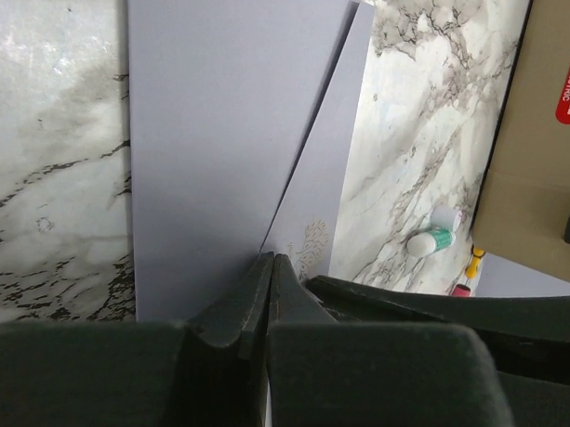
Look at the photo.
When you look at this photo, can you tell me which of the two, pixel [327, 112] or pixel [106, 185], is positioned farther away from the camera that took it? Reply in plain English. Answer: Pixel [327, 112] is farther.
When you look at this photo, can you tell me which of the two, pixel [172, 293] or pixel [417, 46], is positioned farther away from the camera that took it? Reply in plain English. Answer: Pixel [417, 46] is farther.
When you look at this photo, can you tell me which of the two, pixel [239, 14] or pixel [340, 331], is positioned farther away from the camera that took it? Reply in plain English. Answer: Pixel [239, 14] is farther.
